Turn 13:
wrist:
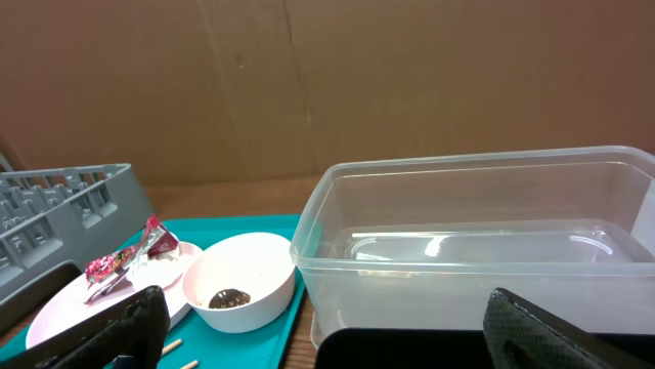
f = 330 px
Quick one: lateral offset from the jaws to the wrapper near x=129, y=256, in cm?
Left: 23.3 cm
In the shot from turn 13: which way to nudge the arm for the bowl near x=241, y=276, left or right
Left
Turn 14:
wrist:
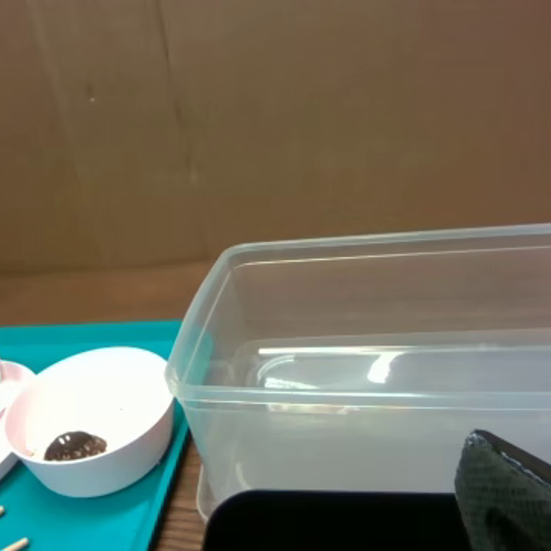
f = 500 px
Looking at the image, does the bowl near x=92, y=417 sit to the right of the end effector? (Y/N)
N
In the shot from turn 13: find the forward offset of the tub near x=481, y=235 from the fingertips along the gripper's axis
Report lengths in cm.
26.4 cm
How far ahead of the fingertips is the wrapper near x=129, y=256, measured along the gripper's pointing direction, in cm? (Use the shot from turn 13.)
24.7 cm
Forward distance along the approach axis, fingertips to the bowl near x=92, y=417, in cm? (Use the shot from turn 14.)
22.7 cm
